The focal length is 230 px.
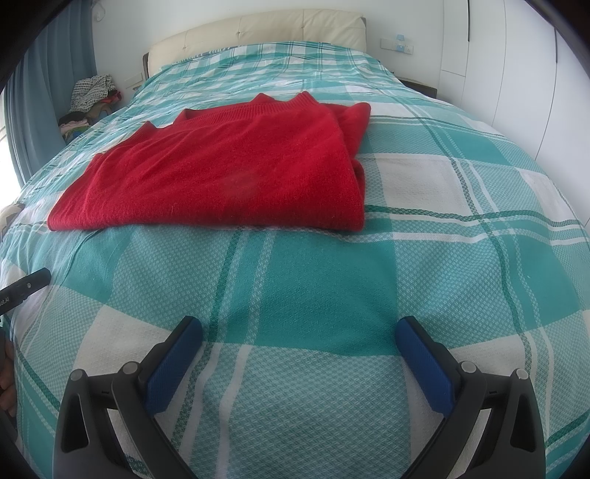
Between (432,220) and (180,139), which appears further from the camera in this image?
(180,139)

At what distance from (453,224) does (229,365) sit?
6.16 inches

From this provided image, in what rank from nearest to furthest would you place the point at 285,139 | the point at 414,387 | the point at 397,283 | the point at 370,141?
the point at 414,387 → the point at 397,283 → the point at 285,139 → the point at 370,141

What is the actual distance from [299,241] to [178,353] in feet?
0.271

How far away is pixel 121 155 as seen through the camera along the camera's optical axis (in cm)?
19.5

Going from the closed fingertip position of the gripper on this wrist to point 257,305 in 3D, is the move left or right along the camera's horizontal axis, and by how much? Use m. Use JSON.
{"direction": "left", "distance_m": 0.020}

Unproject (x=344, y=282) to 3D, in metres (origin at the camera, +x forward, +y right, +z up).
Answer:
(0.109, 0.022, -0.014)

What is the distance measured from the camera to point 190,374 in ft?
0.276

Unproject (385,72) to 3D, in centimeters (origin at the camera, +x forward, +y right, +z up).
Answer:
(81.4, 44.3, 92.3)

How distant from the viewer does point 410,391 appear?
0.075 m

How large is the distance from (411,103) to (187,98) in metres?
0.724

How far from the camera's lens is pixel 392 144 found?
19.0 centimetres

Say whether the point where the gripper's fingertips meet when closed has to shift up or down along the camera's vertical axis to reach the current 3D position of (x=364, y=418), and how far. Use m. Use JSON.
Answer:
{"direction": "down", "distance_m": 0.028}

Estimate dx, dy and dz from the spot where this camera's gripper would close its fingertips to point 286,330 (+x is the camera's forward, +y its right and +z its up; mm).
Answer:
(-35, -6, 4)

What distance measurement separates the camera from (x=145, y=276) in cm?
10.9

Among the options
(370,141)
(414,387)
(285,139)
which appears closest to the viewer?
(414,387)

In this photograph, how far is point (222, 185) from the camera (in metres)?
0.135

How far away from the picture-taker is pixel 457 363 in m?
0.060

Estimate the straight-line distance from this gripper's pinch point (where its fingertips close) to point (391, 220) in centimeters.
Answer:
8.1

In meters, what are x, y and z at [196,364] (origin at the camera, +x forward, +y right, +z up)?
(0.088, -0.046, -0.050)

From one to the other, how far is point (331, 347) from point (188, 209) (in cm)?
11.2

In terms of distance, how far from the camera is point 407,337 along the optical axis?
86 mm

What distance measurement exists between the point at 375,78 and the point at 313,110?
2.342ft

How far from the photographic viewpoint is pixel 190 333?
86mm

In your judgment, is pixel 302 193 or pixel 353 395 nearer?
pixel 353 395

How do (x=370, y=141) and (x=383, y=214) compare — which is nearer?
(x=383, y=214)
